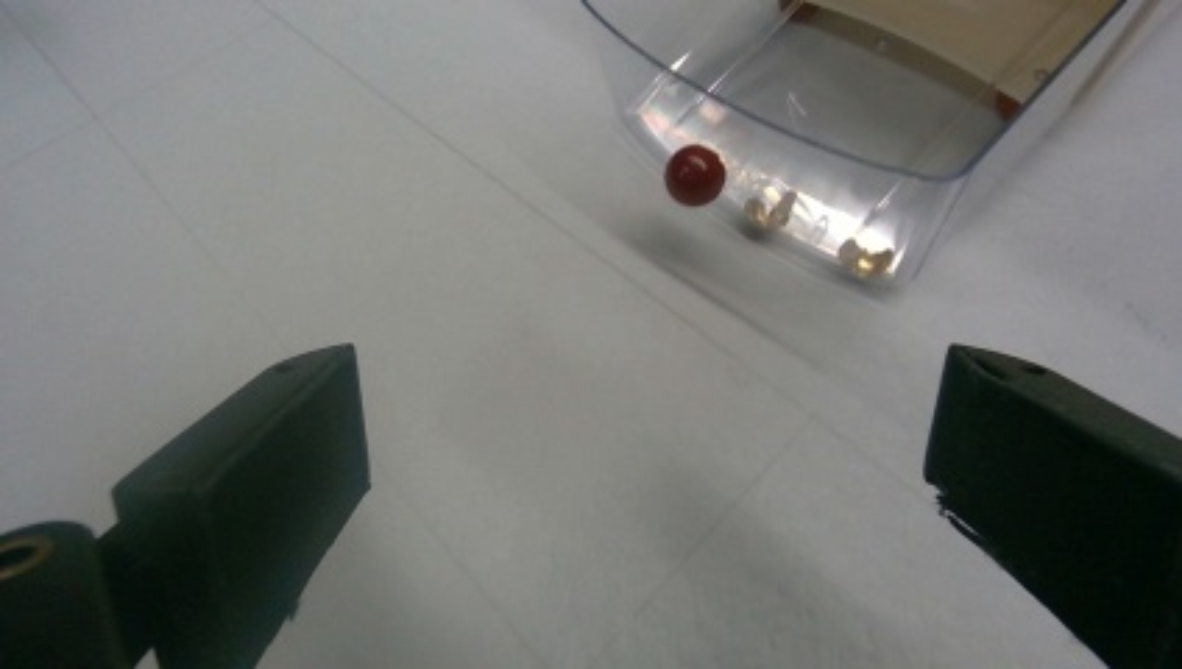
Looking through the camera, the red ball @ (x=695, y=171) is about 17 centimetres away.
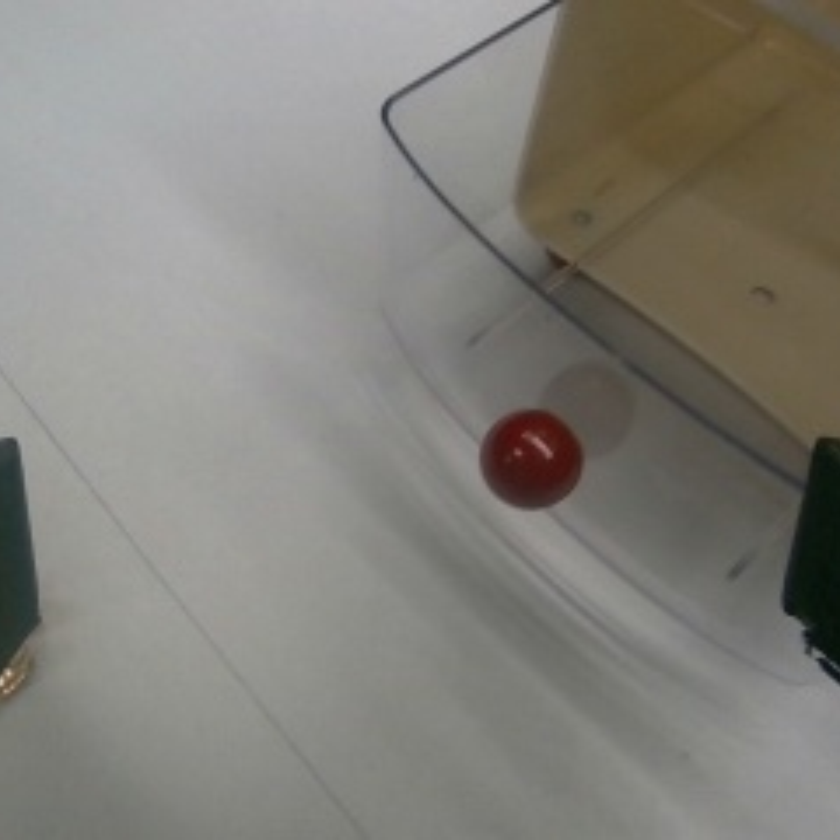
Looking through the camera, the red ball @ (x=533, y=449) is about 13 centimetres away.
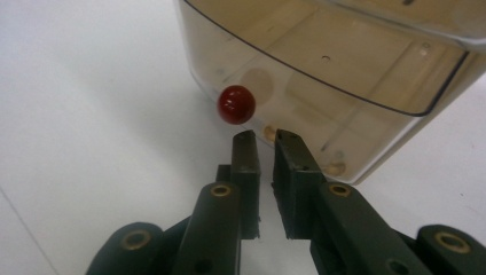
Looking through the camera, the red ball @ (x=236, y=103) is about 10 centimetres away.
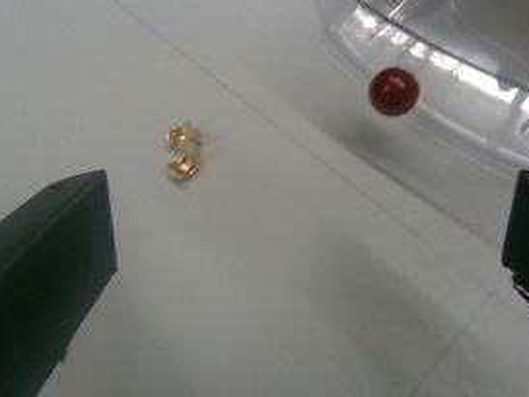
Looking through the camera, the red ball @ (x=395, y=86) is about 14 centimetres away.
